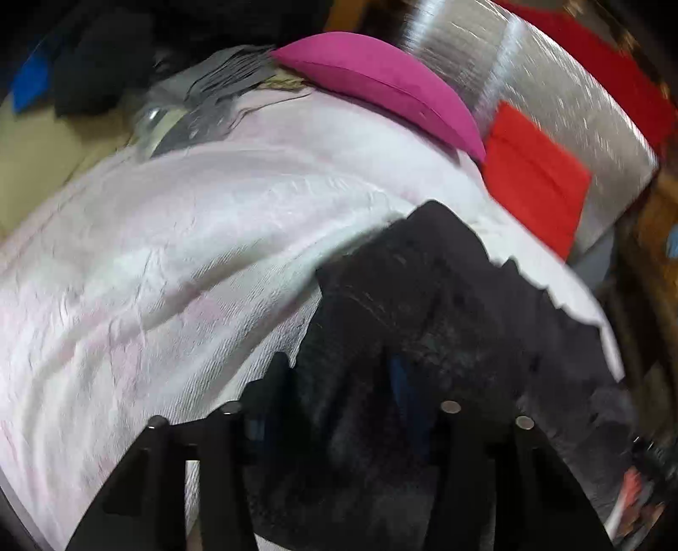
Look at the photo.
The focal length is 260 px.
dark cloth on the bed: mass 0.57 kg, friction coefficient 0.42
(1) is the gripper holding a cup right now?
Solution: No, there's no cup in the gripper.
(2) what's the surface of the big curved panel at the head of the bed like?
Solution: shiny, silvery and crinkled
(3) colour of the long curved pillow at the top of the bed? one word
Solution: magenta
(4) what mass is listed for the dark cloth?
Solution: The dark cloth's mass is listed as 0.57 kg.
(5) what is distance of the white bedspread at (148,254) to the camera
[millimetres] Roughly is fine. Don't use digits.
Solution: One hundred seventy-four millimetres
